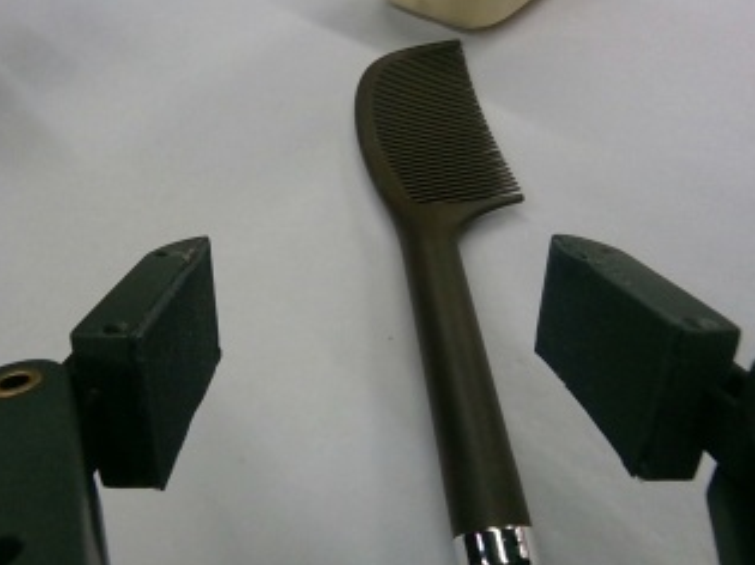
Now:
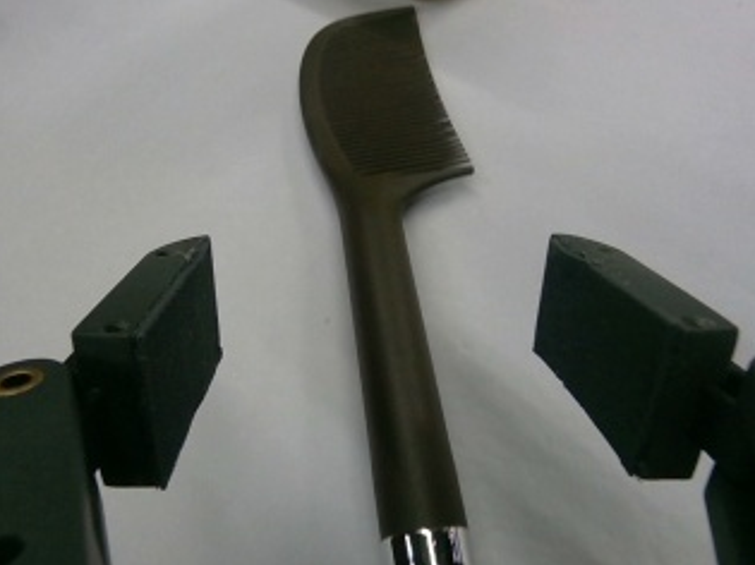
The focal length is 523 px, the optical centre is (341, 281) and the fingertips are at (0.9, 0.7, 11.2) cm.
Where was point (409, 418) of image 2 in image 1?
[476, 428]
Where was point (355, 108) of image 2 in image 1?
[410, 139]
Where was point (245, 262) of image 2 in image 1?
[312, 283]
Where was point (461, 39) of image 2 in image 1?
[506, 71]
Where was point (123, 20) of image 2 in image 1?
[184, 55]
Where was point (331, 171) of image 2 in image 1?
[390, 199]
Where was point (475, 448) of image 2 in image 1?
[534, 455]
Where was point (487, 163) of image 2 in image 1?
[536, 191]
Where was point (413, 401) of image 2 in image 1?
[478, 412]
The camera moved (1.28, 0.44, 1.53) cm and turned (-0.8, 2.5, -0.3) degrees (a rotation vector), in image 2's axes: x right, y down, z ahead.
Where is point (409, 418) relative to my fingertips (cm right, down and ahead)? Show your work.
Match in image 1: (476, 428)
Lens distortion: small
Corrected for the turn = (476, 428) rotated by (0.8, -2.5, 0.3) degrees = (451, 419)
Parallax in x = 451 - 409 = 42 px
Pixels from centre = 451 - 341 = 110 px
Depth = (focal length * move right - pixels from centre * move ahead) / parallax = (523 * 1.28 - 110 * 1.53) / 42 = (669.44 - 168.3) / 42 = 501.14 / 42 = 11.9 cm
Right of the camera = (x - centre x) * depth / focal length = (409 - 341) * 11.9 / 523 = 1.5 cm
Down from the camera = (y - centre y) * depth / focal length = (418 - 281) * 11.9 / 523 = 3.1 cm
Offset = (right, down, depth) - fingertips = (1.5, 3.1, 11.9) - (0.9, 0.7, 11.2) = (0.6, 2.4, 0.7) cm
Between the fingers? no
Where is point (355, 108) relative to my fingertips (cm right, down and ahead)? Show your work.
Match in image 1: (410, 139)
Lens distortion: small
Corrected for the turn = (410, 139) rotated by (0.8, -2.5, 0.3) degrees = (388, 132)
Parallax in x = 388 - 355 = 33 px
Pixels from centre = 388 - 341 = 47 px
Depth = (focal length * move right - pixels from centre * move ahead) / parallax = (523 * 1.28 - 47 * 1.53) / 33 = (669.44 - 71.91) / 33 = 597.53 / 33 = 18.1 cm
Right of the camera = (x - centre x) * depth / focal length = (355 - 341) * 18.1 / 523 = 0.5 cm
Down from the camera = (y - centre y) * depth / focal length = (108 - 281) * 18.1 / 523 = -6.0 cm
Offset = (right, down, depth) - fingertips = (0.5, -6.0, 18.1) - (0.9, 0.7, 11.2) = (-0.4, -6.7, 6.9) cm
Between the fingers? no
